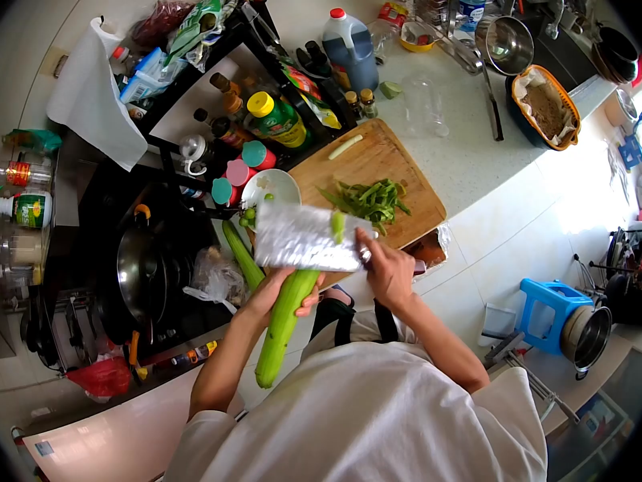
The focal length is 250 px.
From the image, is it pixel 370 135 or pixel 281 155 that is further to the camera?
pixel 281 155

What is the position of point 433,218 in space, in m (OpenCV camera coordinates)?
(0.273, -0.053, 0.550)

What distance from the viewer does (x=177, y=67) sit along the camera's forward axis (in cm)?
28.8

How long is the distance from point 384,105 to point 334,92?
19.5 cm

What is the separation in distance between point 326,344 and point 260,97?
521 mm

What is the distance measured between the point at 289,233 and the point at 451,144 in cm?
51.2

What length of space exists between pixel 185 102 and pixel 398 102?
0.585 meters

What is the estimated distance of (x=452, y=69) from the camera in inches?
20.95

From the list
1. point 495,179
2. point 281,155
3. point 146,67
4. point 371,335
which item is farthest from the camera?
point 281,155

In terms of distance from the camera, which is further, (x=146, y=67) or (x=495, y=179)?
(x=495, y=179)

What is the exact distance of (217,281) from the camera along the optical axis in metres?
0.636

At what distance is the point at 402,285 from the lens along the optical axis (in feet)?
1.250

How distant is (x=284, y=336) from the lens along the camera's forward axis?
1.116 ft

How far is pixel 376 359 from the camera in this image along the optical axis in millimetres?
366

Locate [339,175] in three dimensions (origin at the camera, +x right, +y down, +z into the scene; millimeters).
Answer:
(47, -167, 610)

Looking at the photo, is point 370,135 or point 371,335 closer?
point 371,335

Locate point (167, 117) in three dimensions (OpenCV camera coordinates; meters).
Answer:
(-0.430, -0.346, 0.531)

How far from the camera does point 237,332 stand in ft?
1.171

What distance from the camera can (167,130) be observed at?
54.5cm

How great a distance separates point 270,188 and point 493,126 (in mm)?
656

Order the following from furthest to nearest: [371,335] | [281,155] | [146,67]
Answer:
[281,155] > [371,335] > [146,67]

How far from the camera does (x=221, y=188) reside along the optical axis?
0.663 metres

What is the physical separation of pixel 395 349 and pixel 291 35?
2.541 ft
